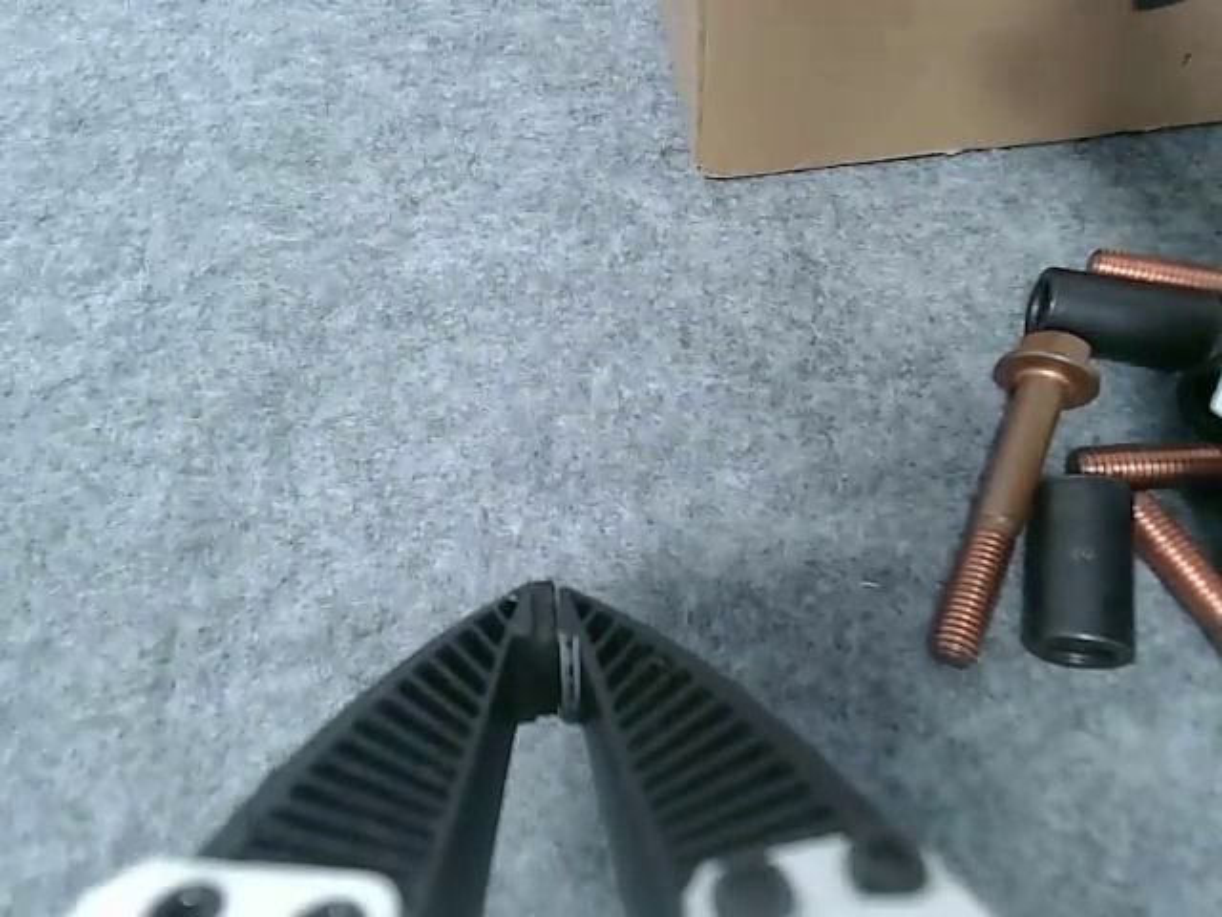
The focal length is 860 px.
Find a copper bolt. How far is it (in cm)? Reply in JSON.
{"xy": [1051, 377], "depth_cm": 18.4}
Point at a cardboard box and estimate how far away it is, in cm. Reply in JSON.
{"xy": [791, 85], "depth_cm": 20.4}
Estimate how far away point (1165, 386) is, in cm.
19.5
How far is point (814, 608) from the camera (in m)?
0.177
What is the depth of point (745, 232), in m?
0.222
